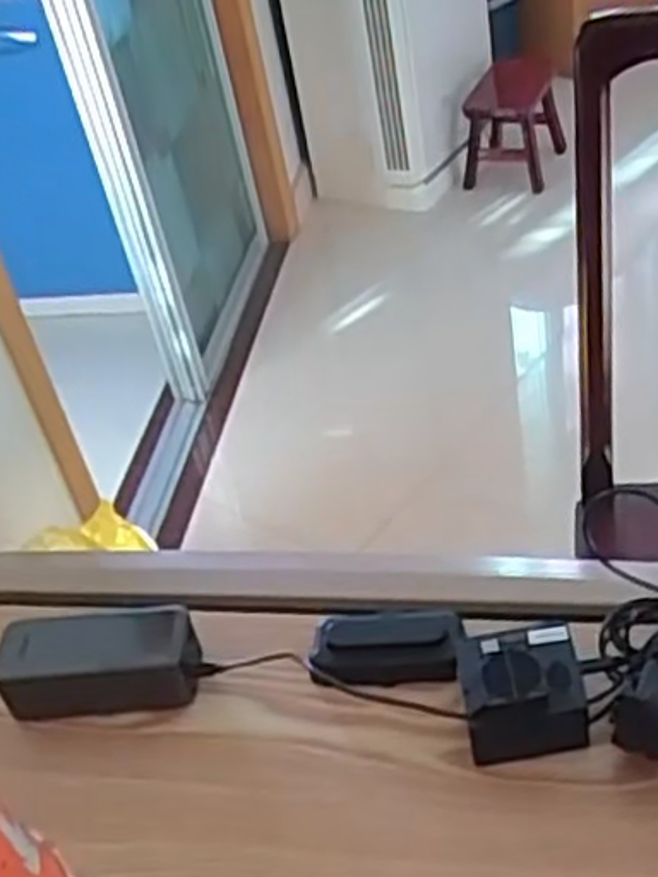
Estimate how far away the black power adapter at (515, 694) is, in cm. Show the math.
Edge pixels: (511, 629), (536, 756)
Physical size ≈ 8.4 cm
Size in pixels = √((536 − 511)² + (756 − 629)²) = 129 px
Focal length ≈ 1140 px
Depth = focal length × physical size ÷ size in pixels = 1140 × 8.4 ÷ 129 = 74.2 cm
